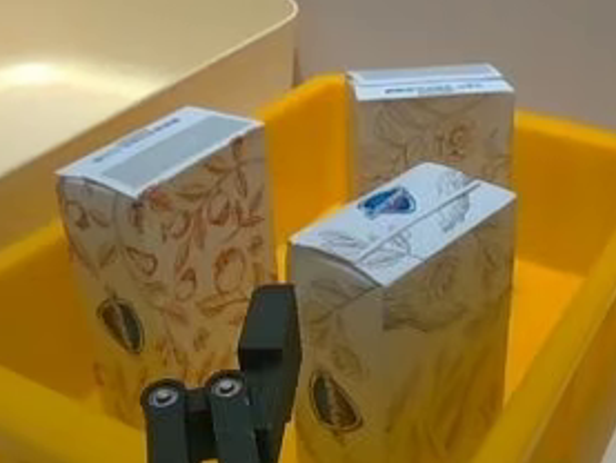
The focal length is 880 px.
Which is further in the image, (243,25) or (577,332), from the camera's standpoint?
(243,25)

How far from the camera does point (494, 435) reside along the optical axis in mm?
215

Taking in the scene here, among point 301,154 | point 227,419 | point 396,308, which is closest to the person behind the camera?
point 227,419

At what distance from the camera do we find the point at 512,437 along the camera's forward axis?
0.707 feet

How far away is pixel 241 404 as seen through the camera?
15.2 centimetres

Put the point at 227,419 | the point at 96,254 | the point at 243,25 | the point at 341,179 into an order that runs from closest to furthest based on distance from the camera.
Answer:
the point at 227,419, the point at 96,254, the point at 341,179, the point at 243,25

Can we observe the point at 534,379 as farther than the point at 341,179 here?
No

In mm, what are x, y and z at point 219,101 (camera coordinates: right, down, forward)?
(-43, -65, 439)

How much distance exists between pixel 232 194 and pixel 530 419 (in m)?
0.124

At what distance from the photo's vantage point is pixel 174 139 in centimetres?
28.8

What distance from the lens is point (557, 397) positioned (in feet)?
0.757

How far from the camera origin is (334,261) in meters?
0.226

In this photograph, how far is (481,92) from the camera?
31.8 cm

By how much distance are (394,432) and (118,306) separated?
3.83 inches

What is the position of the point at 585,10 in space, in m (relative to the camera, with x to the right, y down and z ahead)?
(0.141, -0.112, 0.424)

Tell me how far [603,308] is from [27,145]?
37.3cm

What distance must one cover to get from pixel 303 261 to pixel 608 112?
0.273 m

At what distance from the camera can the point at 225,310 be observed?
30.5cm

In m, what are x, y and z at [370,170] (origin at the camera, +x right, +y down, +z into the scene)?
(0.024, -0.023, 0.330)

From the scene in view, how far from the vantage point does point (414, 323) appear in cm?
23.1

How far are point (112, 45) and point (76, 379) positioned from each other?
0.325m

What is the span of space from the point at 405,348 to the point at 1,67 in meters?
0.465

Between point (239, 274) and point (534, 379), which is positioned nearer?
point (534, 379)
